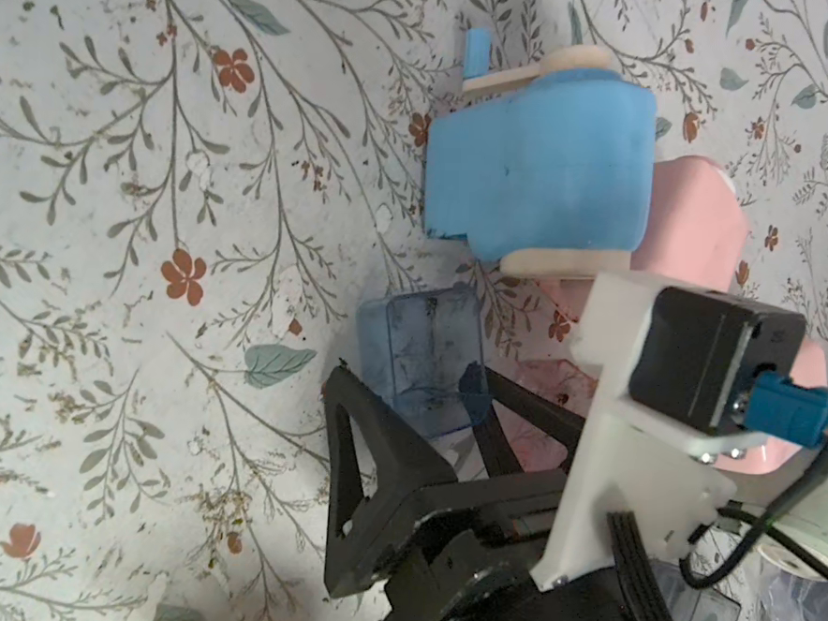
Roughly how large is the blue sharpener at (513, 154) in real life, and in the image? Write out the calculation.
Actual size ~ 9.0 cm
Endpoints: (428, 141), (653, 176)
Apparent size = sqrt((653 - 428)**2 + (176 - 141)**2) = 228 px
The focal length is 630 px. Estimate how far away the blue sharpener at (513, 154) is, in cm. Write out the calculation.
Distance from the camera = focal length * actual size / apparent size = 630 * 9.0 / 228 = 24.9 cm
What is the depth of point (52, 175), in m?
0.212
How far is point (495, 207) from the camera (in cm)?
24.4
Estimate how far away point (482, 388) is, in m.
0.295
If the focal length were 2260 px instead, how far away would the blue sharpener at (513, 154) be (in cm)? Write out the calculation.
Distance from the camera = focal length * actual size / apparent size = 2260 * 9.0 / 228 = 89.2 cm
